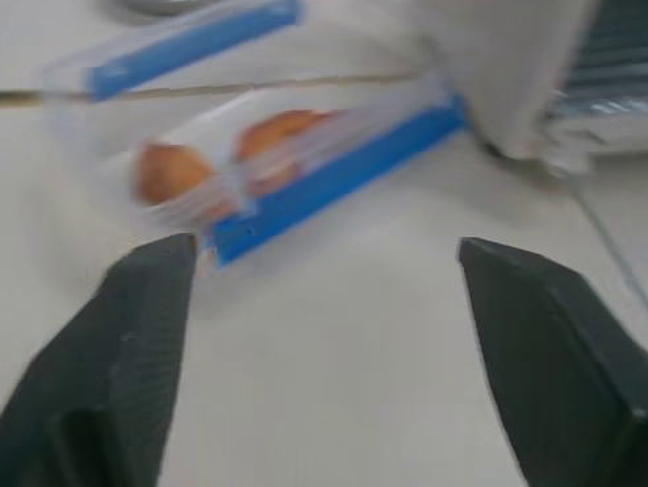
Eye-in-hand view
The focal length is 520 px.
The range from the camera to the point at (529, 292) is 8 centimeters.
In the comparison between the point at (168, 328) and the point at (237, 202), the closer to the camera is the point at (168, 328).
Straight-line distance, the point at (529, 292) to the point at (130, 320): 6 centimeters.
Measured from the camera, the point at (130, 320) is 7 centimeters away.
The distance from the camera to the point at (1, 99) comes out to 34 centimeters.
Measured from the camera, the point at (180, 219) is 21 centimeters away.
